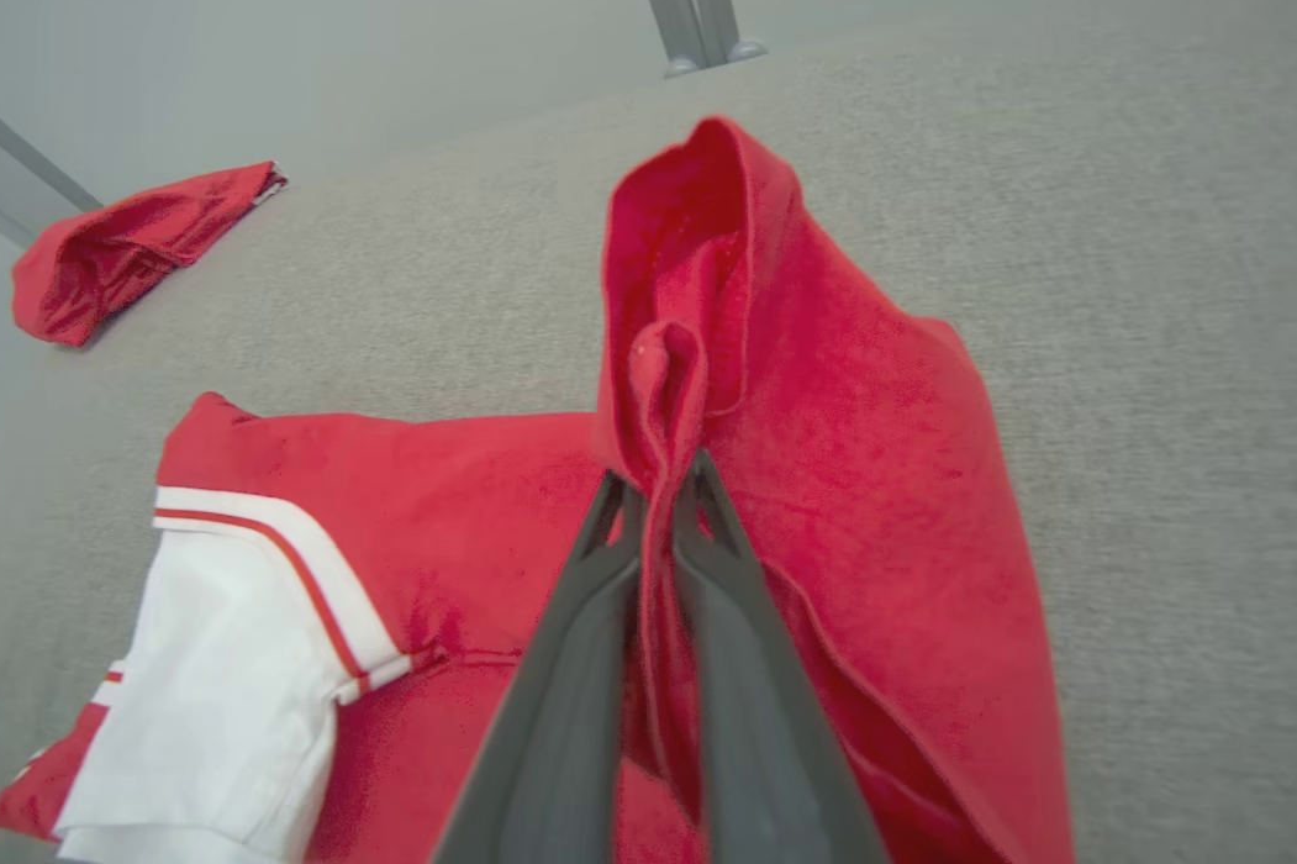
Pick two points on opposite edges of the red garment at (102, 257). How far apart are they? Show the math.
Actual size ≈ 18.4 cm
Edge pixels: (16, 322), (218, 172)
Size in the image = √((218 - 16)² + (322 - 172)²) = 252 px
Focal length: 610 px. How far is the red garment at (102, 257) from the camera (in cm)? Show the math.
Distance from the camera = focal length × actual size / size in the image = 610 × 18.4 / 252 = 44.5 cm
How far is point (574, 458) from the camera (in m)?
0.199
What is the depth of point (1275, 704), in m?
0.123
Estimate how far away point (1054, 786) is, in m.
0.123
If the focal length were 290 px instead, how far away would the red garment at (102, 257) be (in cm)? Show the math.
Distance from the camera = focal length × actual size / size in the image = 290 × 18.4 / 252 = 21.2 cm
